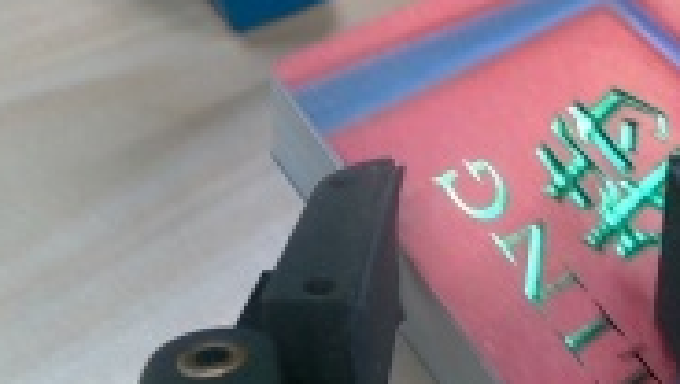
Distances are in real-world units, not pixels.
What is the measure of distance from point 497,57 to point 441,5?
0.014 metres

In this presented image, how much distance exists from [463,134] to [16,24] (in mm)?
128

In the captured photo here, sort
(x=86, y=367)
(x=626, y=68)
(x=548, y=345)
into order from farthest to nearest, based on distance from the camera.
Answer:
(x=86, y=367), (x=626, y=68), (x=548, y=345)

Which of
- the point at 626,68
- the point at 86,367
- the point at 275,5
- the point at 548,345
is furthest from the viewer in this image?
the point at 275,5

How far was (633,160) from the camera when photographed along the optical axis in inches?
4.18

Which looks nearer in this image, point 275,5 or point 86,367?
point 86,367

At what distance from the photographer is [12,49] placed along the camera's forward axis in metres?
0.190

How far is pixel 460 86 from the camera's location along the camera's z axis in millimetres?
113

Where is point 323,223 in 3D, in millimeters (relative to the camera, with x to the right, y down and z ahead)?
(-1, 3, 84)

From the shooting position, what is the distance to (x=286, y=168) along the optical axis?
0.129 m

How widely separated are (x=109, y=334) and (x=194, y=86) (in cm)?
5.9

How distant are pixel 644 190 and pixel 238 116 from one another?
0.341 feet

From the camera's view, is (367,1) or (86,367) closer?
(86,367)

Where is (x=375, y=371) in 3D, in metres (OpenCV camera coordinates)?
(0.004, 0.018, 0.079)

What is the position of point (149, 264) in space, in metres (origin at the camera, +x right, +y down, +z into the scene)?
(-0.037, 0.014, 0.167)

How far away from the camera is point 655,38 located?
0.123 m

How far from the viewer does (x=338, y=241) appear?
80 millimetres

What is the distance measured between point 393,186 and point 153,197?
0.093m

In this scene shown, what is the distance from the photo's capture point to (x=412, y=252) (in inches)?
3.81

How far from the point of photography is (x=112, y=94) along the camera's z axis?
18.6 cm

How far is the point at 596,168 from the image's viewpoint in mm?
105

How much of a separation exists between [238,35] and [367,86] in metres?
0.091
